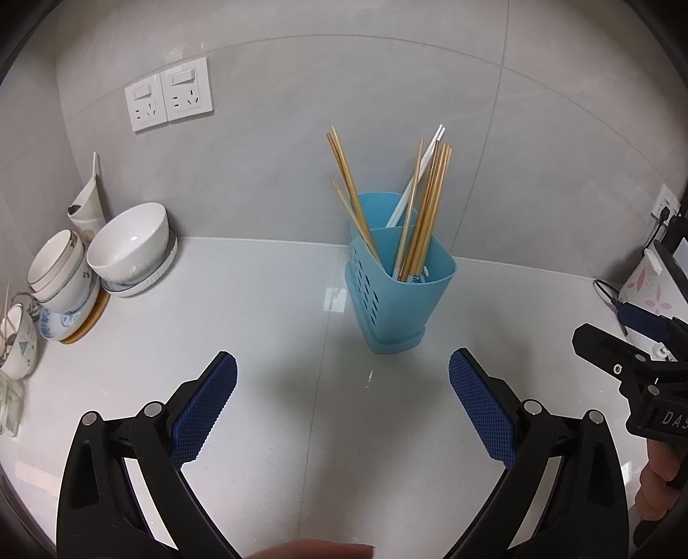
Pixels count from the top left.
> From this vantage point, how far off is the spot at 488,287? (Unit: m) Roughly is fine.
0.41 meters.
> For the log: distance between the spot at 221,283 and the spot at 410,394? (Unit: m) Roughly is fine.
0.32 meters.
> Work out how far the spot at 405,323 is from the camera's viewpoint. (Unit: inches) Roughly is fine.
11 inches.
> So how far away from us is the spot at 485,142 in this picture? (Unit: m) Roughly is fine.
0.29 meters.
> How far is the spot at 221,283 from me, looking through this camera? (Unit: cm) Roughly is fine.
40 centimeters.
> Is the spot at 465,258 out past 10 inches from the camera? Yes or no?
Yes.
